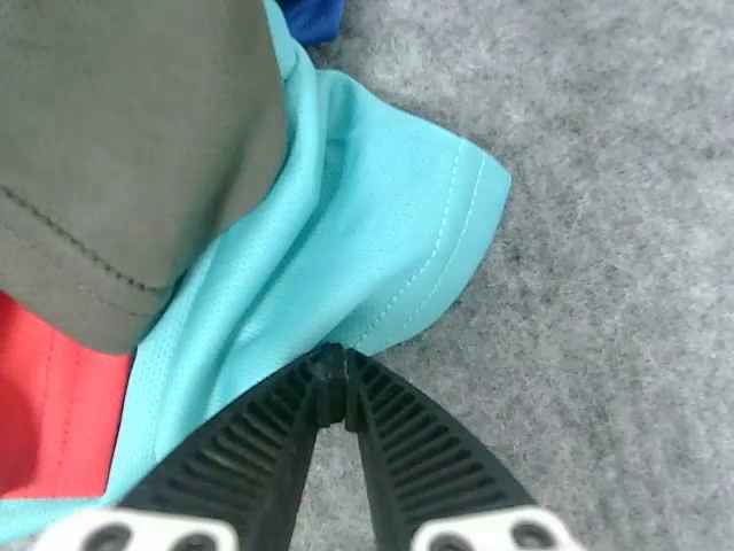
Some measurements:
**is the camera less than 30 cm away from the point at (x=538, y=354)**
Yes.

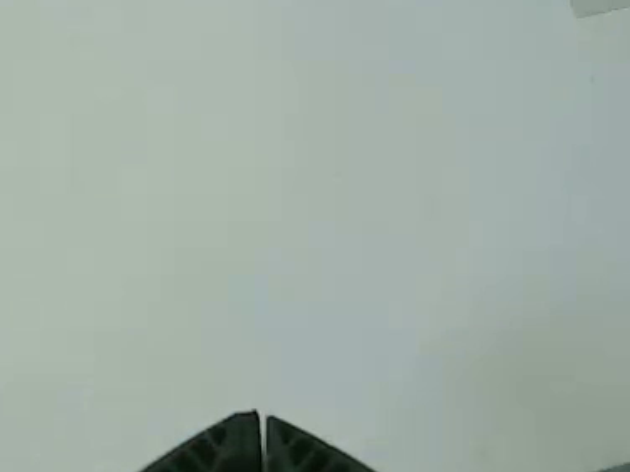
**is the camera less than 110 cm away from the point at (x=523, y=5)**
Yes.

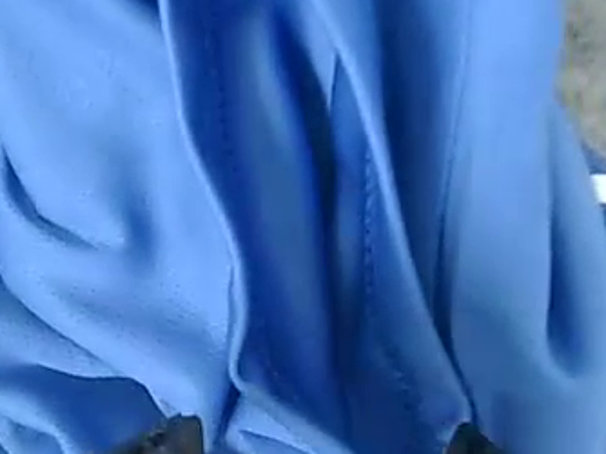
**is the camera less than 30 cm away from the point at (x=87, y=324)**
Yes.

